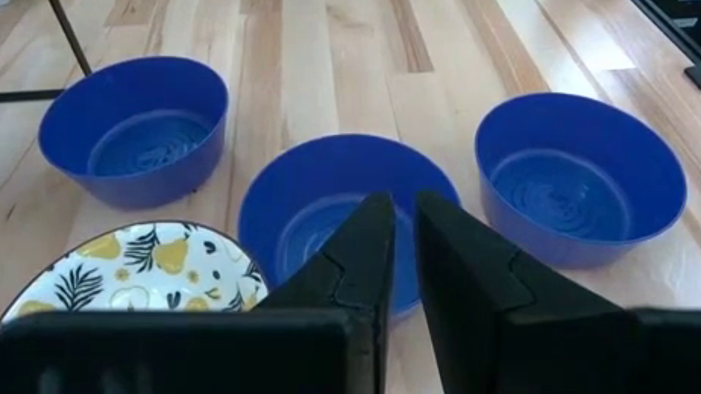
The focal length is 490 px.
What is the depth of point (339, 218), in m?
0.33
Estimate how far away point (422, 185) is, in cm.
30.6
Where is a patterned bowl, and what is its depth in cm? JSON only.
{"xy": [167, 265], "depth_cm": 26.3}
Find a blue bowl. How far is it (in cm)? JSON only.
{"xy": [131, 134], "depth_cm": 38.5}
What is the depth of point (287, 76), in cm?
44.1
